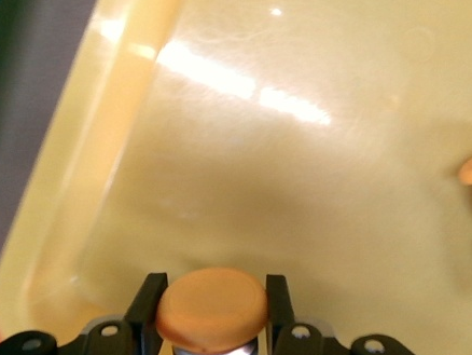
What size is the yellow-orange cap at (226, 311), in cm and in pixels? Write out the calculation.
Actual size ~ 3.4 cm
Opposite edges: (157, 311), (266, 311)
Size in the image = 266 - 157 = 109 px
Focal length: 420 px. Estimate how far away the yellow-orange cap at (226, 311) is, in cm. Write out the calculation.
Depth = focal length * actual size / size in the image = 420 * 3.4 / 109 = 13.1 cm
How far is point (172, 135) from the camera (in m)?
0.193
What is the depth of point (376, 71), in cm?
19.2
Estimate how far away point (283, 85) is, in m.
0.192
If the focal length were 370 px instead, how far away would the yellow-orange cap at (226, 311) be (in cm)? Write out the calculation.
Depth = focal length * actual size / size in the image = 370 * 3.4 / 109 = 11.5 cm
